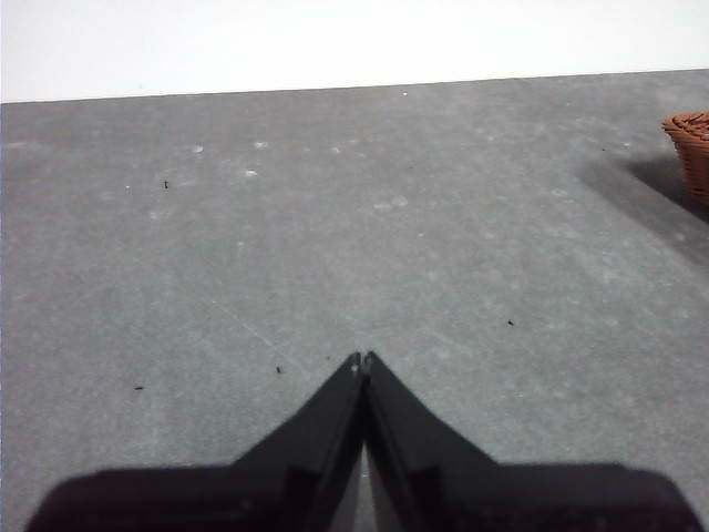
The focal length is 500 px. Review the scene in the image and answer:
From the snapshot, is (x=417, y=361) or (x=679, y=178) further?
(x=679, y=178)

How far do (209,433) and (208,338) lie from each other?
0.226ft

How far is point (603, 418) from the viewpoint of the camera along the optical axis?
0.261 meters

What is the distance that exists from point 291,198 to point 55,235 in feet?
0.610

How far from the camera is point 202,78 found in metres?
0.686

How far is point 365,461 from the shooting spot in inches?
9.11

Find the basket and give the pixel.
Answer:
[692, 150]

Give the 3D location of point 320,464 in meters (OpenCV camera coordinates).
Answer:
(-0.007, 0.031, 0.079)

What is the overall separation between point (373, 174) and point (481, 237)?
5.58 inches

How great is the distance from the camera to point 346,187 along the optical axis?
0.469 metres

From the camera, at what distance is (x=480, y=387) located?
275 millimetres

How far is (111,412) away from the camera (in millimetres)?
255

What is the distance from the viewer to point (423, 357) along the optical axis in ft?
0.957

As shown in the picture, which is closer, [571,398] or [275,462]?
[275,462]

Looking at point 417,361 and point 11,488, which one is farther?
point 417,361

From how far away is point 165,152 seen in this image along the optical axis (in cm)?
52.4

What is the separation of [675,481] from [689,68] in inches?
34.75

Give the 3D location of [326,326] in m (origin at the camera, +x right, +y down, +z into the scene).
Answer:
(-0.023, 0.037, 0.311)
